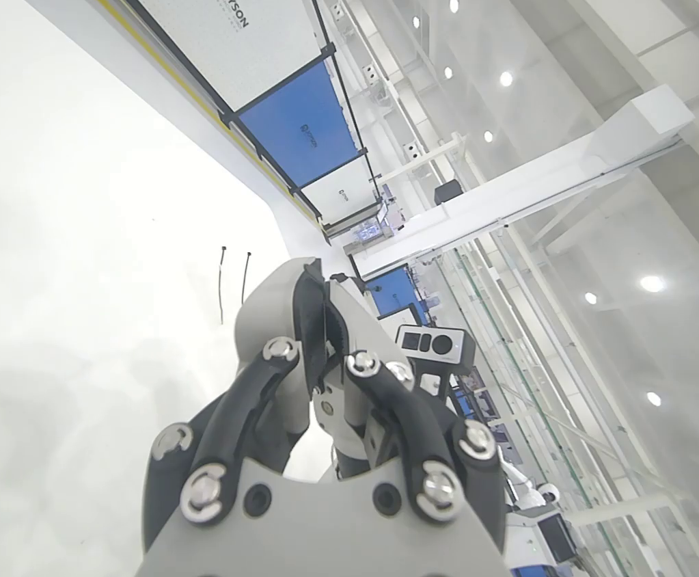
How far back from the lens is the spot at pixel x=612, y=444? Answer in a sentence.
Measured from the camera, the spot at pixel x=612, y=444 is 451cm away.

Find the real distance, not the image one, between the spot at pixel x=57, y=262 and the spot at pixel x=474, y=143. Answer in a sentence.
Taking depth into account, the spot at pixel x=57, y=262 and the spot at pixel x=474, y=143 are 528cm apart.

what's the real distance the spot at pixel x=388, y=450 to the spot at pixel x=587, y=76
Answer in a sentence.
A straight line from the spot at pixel x=388, y=450 to the spot at pixel x=587, y=76 would be 433cm long.

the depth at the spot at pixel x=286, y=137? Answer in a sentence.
The spot at pixel x=286, y=137 appears at a camera distance of 208cm.

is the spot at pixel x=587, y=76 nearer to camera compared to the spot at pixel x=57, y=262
no

